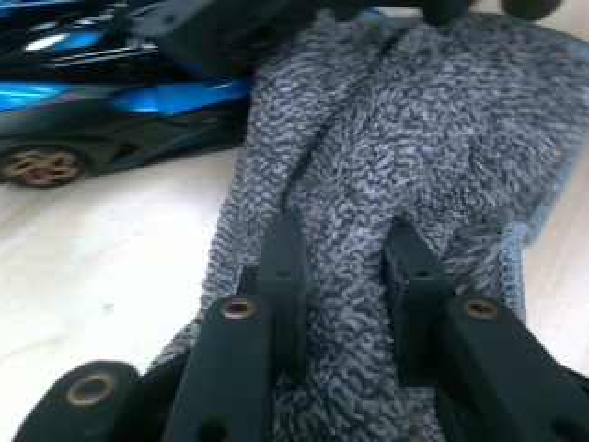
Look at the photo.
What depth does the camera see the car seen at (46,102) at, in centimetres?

10.1 cm

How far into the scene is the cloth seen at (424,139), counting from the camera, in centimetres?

9.2 cm

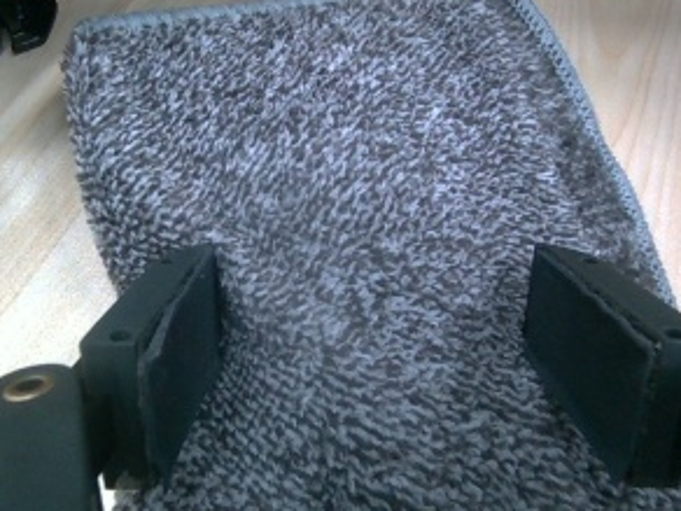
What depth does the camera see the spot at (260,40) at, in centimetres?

13.3 cm

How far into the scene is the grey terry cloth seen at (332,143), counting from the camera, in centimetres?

11.8 cm

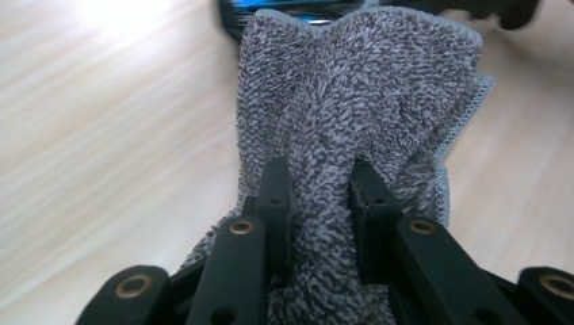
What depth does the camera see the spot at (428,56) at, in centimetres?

9.7 cm

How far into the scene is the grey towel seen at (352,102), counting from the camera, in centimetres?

9.2 cm

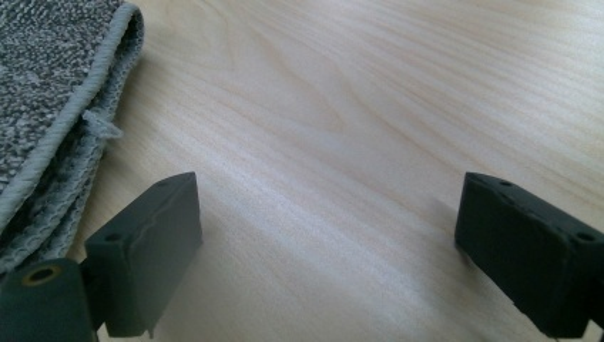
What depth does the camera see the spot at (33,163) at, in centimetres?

8.9 cm

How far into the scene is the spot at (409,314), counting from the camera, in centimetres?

9.0 cm

